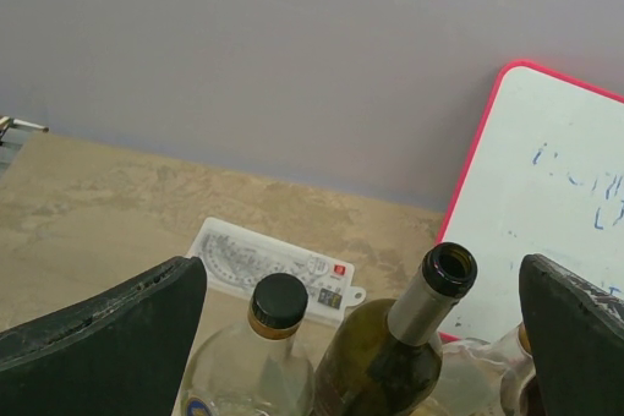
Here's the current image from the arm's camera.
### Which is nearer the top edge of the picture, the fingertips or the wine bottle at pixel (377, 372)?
the fingertips

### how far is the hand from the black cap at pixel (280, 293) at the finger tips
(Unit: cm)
13.4 cm

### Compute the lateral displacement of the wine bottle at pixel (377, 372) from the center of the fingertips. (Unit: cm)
0.2 cm right

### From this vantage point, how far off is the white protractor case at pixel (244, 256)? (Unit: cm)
56.6 cm

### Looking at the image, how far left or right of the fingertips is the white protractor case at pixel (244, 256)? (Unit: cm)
14.6 cm left

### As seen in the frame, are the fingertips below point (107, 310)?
no

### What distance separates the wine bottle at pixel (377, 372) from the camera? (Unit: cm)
31.9 cm

